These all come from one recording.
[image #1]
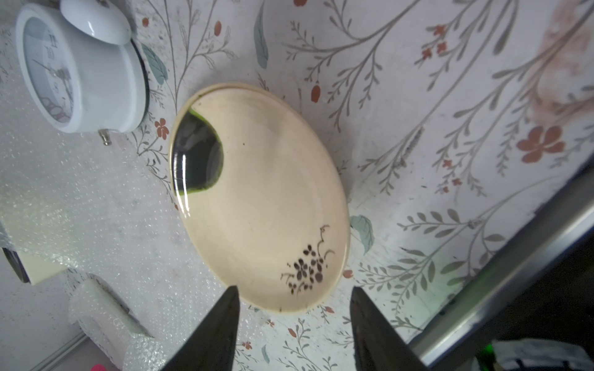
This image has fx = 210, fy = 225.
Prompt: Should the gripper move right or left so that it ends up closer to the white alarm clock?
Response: left

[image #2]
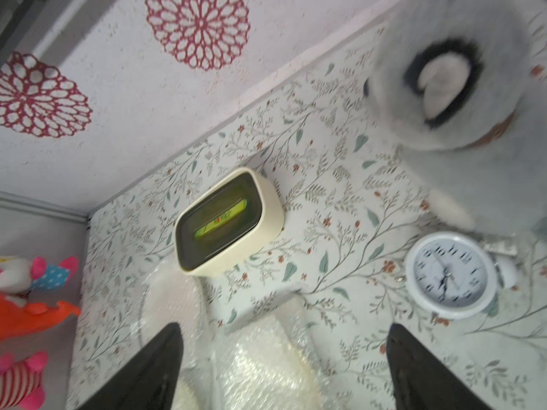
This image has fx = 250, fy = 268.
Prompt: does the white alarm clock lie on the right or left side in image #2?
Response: right

